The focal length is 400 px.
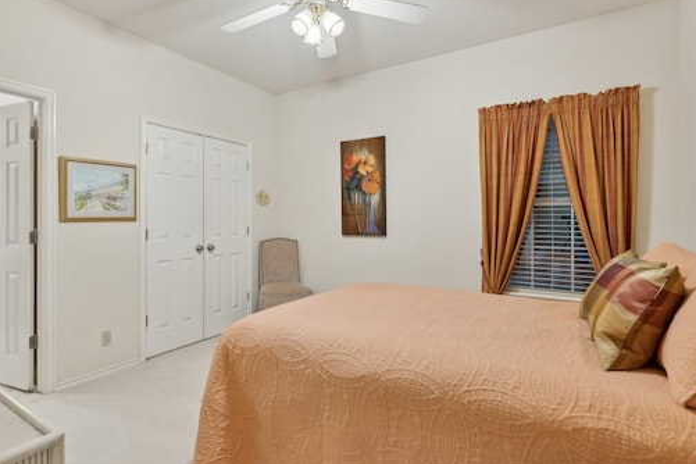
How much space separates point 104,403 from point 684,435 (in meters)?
2.89

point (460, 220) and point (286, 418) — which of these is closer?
point (286, 418)

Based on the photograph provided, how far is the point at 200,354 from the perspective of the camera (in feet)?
11.6

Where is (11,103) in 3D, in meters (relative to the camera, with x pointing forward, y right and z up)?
(2.93, -2.69, 1.03)

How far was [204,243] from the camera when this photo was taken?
3905mm

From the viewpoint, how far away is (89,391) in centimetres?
272

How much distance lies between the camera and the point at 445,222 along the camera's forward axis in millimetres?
3835

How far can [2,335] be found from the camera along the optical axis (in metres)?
2.75

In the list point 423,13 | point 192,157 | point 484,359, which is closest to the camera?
point 484,359

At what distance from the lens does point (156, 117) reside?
10.9 ft

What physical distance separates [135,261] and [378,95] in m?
2.79

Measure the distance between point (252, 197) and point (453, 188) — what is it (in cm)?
214

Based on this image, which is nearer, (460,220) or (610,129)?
(610,129)

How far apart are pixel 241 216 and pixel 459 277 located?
2.31 meters

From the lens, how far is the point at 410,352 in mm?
1498

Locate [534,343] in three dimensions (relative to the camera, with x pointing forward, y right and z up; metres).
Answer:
(1.66, 0.71, -0.43)

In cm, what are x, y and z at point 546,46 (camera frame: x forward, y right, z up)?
(336, 159, 151)

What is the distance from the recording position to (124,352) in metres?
3.15

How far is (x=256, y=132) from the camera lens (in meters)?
4.49

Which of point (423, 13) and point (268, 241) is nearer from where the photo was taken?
point (423, 13)

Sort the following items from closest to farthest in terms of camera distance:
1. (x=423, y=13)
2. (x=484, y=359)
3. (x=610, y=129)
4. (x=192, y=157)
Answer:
(x=484, y=359) < (x=423, y=13) < (x=610, y=129) < (x=192, y=157)

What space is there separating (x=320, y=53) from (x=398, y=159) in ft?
5.15

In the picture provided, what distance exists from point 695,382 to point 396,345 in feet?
2.67
